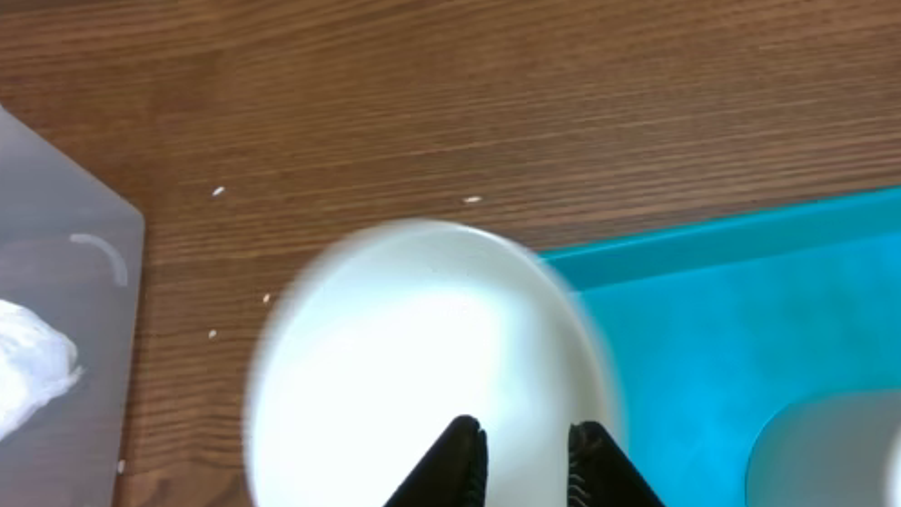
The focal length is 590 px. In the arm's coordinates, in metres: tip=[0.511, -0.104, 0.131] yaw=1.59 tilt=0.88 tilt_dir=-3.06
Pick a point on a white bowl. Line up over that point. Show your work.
White bowl: pixel (427, 329)
Spot straight below the gripper: (548, 470)
Offset right in the picture ≈ -0.041 m
Offset up in the picture ≈ 0.045 m
Picture right, in the arm's axes = (cos(yaw), sin(yaw)) = (cos(1.59), sin(1.59)) = (-0.019, 1.000)
Picture up, in the arm's axes = (-sin(yaw), cos(yaw)) = (-1.000, -0.019)
Move = offset right × picture right + offset up × picture up = -0.041 × (-0.019, 1.000) + 0.045 × (-1.000, -0.019) = (-0.044, -0.042) m
New position = tip + move = (0.511, -0.104) + (-0.044, -0.042) = (0.467, -0.146) m
Distance to move = √((-0.044)² + (-0.042)²) = 0.061 m
Lined up already (within 0.02 m)? 0.061 ≥ 0.02, so no
